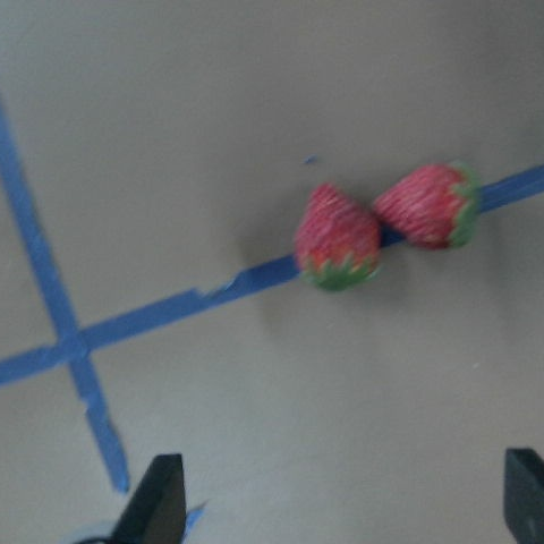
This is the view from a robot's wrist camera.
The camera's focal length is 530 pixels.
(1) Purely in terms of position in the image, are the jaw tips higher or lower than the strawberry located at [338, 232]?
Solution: lower
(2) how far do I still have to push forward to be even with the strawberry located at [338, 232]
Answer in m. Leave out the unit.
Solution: 0.027
